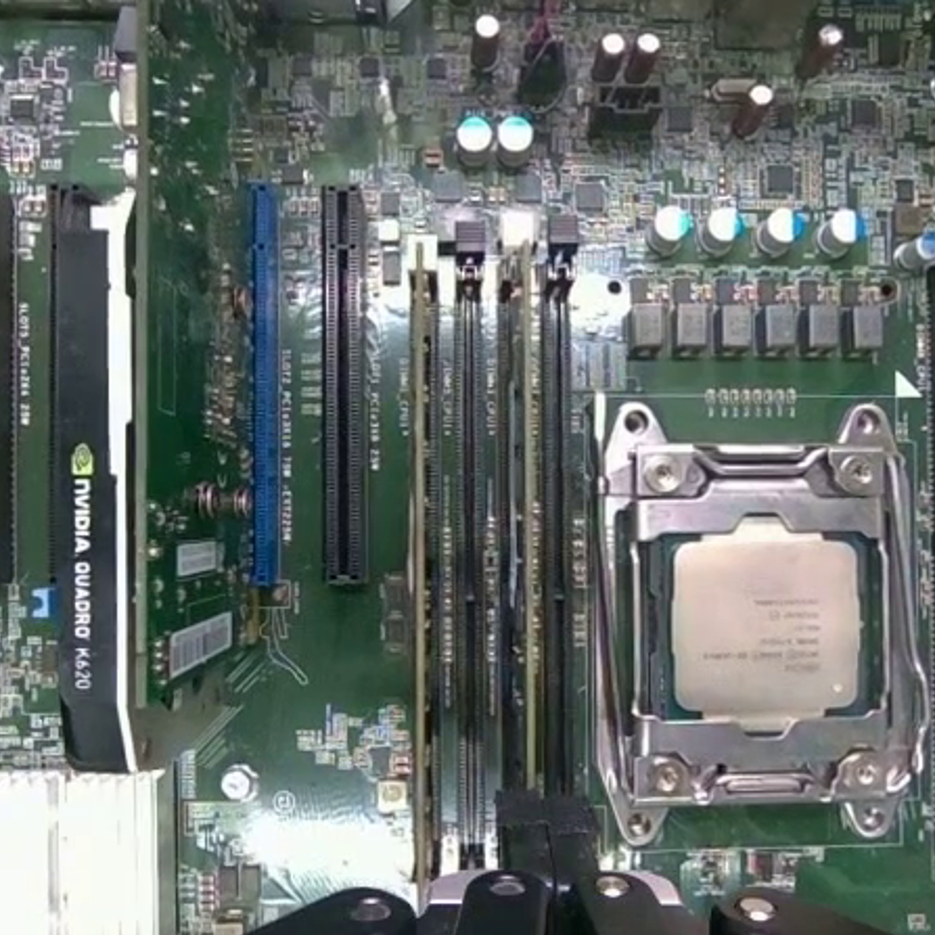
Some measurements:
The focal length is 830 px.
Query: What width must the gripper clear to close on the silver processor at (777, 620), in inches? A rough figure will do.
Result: In reality, the silver processor at (777, 620) is 2 in wide.
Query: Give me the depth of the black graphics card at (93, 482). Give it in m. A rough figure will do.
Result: Looking through the camera, the black graphics card at (93, 482) is about 0.12 m away.
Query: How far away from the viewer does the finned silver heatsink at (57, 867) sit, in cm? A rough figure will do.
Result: Seen from the camera, the finned silver heatsink at (57, 867) lies at a depth of 18 cm.
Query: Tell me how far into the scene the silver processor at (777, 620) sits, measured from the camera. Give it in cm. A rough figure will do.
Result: The camera is separated from the silver processor at (777, 620) by 19 cm.
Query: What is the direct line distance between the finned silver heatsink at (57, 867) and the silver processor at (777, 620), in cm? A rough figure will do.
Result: Measured in 3D, the distance from the finned silver heatsink at (57, 867) to the silver processor at (777, 620) is 17 cm.
